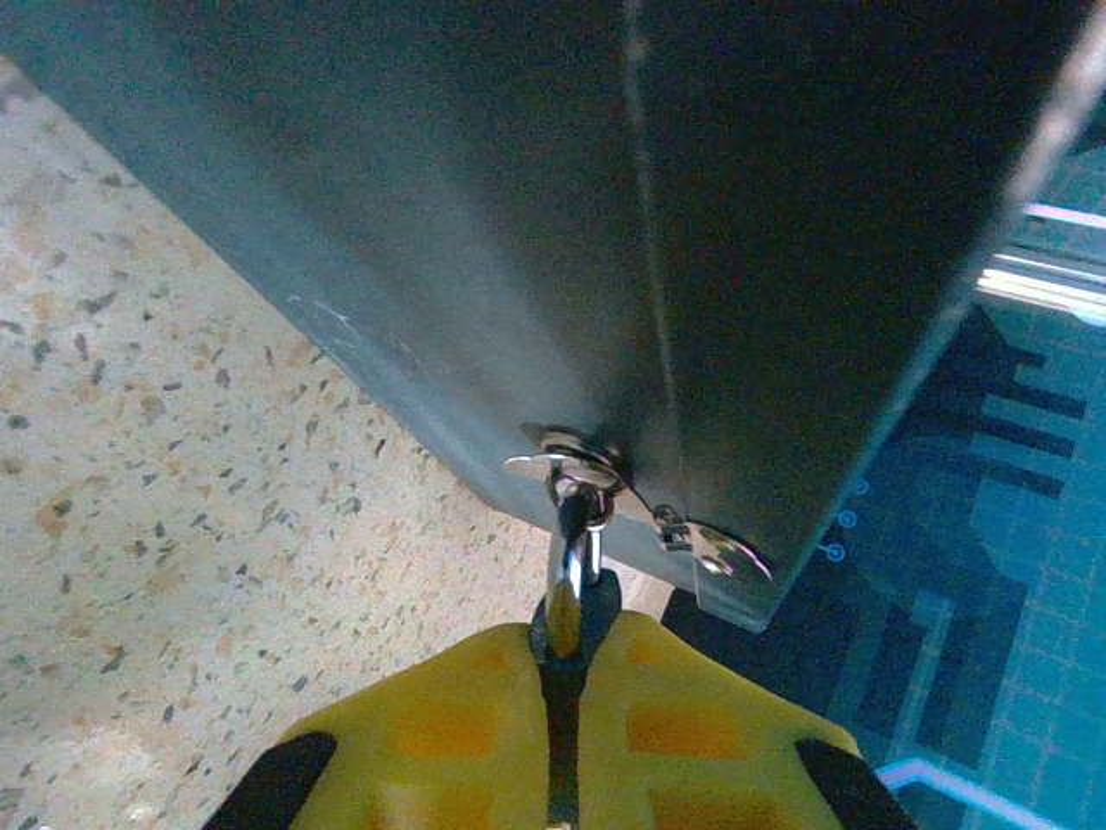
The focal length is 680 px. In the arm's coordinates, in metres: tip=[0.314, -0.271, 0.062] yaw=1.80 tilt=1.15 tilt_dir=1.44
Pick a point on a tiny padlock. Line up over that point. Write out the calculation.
Tiny padlock: pixel (569, 561)
Spot straight below the gripper: (285, 528)
Offset right in the picture ≈ 0.007 m
Offset up in the picture ≈ 0.015 m, ignoring height (the point only appears below the landing spot because of the viewpoint)
Picture right, in the arm's axes = (cos(yaw), sin(yaw)) = (cos(1.80), sin(1.80)) = (-0.227, 0.974)
Picture up, in the arm's axes = (-sin(yaw), cos(yaw)) = (-0.974, -0.227)
Move = offset right × picture right + offset up × picture up = 0.007 × (-0.227, 0.974) + 0.015 × (-0.974, -0.227) = (-0.016, 0.003) m
Target = tip + move = (0.314, -0.271) + (-0.016, 0.003) = (0.298, -0.268) m
Length of the move = √((-0.016)² + 0.003²) = 0.016 m
Lined up before the move (within 0.02 m)? 0.016 < 0.02, so yes
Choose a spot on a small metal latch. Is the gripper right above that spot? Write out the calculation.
Small metal latch: pixel (569, 464)
Spot straight below the gripper: (285, 528)
Offset right in the picture ≈ 0.017 m
Offset up in the picture ≈ 0.020 m
Picture right, in the arm's axes = (cos(yaw), sin(yaw)) = (cos(1.80), sin(1.80)) = (-0.227, 0.974)
Picture up, in the arm's axes = (-sin(yaw), cos(yaw)) = (-0.974, -0.227)
Move = offset right × picture right + offset up × picture up = 0.017 × (-0.227, 0.974) + 0.020 × (-0.974, -0.227) = (-0.023, 0.012) m
Target = tip + move = (0.314, -0.271) + (-0.023, 0.012) = (0.291, -0.259) m
Length of the move = √((-0.023)² + 0.012²) = 0.026 m
Lined up (within 0.02 m)? 0.026 ≥ 0.02, so no
